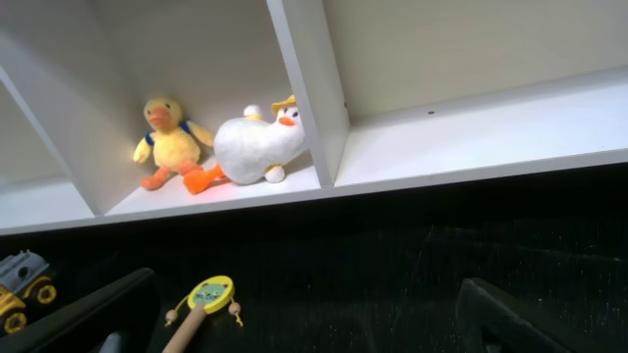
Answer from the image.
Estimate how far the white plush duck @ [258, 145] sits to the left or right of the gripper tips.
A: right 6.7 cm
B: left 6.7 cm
B: left 6.7 cm
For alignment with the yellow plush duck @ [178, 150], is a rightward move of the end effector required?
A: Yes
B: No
B: No
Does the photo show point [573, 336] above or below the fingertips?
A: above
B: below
B: below
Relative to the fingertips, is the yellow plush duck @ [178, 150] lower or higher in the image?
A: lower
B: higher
B: higher
